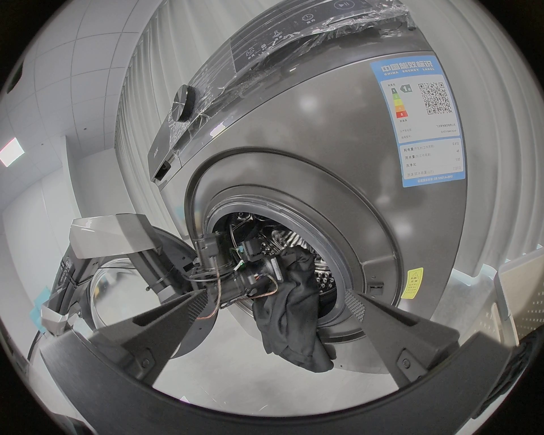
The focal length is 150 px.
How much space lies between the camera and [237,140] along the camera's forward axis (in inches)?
6.50

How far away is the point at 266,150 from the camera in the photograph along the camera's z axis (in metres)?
0.16

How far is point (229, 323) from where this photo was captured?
69.0cm

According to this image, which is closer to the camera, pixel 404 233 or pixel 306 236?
pixel 404 233

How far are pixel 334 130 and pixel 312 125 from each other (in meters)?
0.02

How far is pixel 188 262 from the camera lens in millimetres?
341

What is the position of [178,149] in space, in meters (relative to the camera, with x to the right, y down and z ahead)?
(-0.171, -0.123, 0.226)

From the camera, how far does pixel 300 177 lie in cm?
15.4

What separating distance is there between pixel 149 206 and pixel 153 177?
6.964ft

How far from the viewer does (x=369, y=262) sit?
154 millimetres

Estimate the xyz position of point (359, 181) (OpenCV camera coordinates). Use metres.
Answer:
(0.081, -0.033, 0.122)

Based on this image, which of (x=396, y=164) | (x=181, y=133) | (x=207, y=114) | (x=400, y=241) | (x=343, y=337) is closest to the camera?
(x=396, y=164)

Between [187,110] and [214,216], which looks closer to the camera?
[187,110]

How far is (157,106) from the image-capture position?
81.4 cm

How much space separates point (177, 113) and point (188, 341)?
1.868ft

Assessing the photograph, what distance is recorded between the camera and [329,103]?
103 millimetres

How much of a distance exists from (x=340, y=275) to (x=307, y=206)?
4.21 inches

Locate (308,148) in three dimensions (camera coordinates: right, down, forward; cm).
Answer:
(3.5, -6.6, 13.2)

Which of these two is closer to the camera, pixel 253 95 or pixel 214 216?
pixel 253 95

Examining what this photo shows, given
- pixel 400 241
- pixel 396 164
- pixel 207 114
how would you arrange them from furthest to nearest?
pixel 207 114
pixel 400 241
pixel 396 164

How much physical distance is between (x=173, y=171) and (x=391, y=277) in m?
0.42

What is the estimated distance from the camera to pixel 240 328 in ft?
2.10

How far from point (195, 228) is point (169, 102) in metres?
1.07
